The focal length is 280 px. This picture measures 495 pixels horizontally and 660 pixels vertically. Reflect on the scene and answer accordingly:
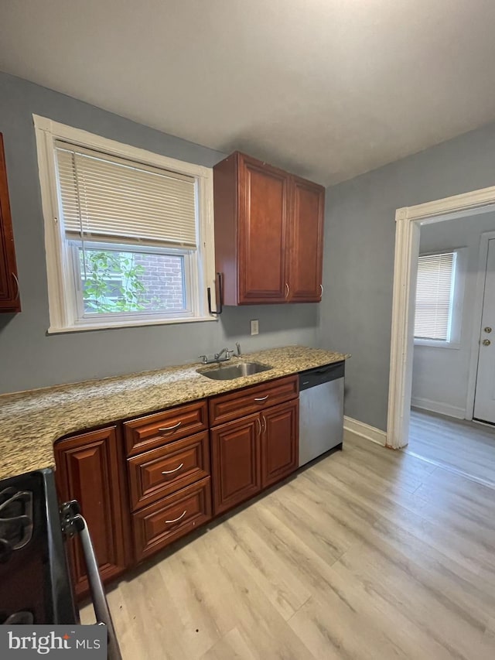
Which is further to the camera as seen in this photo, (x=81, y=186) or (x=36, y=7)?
(x=81, y=186)

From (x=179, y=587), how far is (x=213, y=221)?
234 centimetres

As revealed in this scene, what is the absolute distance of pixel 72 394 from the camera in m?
1.59

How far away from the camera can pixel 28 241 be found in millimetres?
1584

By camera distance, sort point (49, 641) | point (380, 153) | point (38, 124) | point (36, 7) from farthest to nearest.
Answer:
point (380, 153)
point (38, 124)
point (36, 7)
point (49, 641)

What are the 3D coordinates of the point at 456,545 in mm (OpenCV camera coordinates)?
(1218, 1257, 1634)

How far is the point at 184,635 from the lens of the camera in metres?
1.23

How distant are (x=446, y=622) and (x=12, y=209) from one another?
2.95m

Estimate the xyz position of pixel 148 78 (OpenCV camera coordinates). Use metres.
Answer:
(-0.54, -1.36, 1.52)

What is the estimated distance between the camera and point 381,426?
2699 millimetres

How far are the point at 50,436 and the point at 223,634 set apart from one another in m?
1.14

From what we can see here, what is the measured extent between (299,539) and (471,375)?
2.78 m

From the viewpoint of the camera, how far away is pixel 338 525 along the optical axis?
1781 millimetres

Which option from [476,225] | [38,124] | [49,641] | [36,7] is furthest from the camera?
[476,225]

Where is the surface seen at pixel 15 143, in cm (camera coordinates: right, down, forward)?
(-126, -101, 152)

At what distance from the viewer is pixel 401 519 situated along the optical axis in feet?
5.99

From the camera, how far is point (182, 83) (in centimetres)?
156

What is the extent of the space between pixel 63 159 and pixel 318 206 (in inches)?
76.5

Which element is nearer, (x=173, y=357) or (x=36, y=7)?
(x=36, y=7)

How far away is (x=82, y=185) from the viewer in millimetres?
1749

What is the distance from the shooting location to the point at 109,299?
193 centimetres

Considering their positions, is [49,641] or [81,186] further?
[81,186]

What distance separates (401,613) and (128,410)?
159 centimetres
